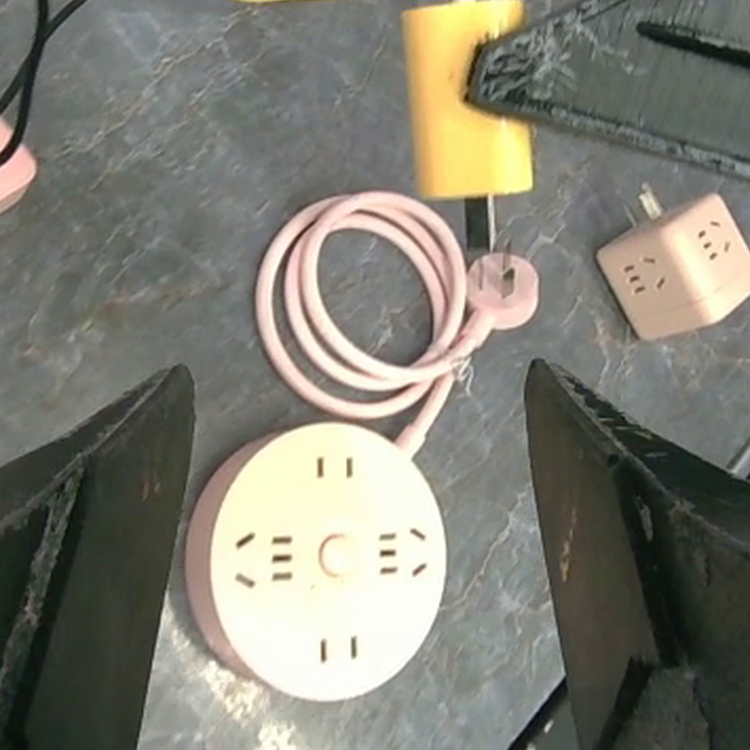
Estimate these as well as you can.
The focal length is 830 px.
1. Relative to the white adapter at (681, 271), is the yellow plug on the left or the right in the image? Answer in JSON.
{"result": "left"}
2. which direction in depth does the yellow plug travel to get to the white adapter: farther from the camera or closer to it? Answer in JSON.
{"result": "farther"}
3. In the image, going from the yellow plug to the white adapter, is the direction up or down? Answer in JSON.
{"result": "down"}
